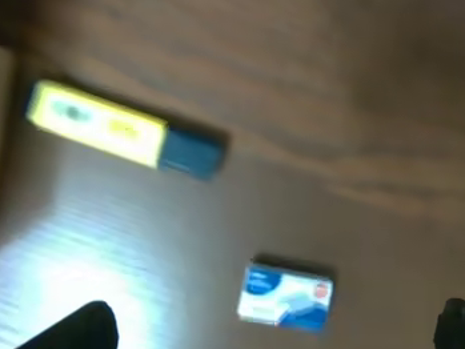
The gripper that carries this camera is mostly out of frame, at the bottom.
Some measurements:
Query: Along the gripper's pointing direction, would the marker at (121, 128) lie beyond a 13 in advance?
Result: No.
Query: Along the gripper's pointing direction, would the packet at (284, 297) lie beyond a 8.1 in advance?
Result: No.
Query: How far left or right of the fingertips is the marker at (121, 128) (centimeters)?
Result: 8.5 cm to the left.
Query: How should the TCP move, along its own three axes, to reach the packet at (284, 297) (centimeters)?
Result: 0.7 cm to the right, then 10.0 cm down, then 13.1 cm forward.
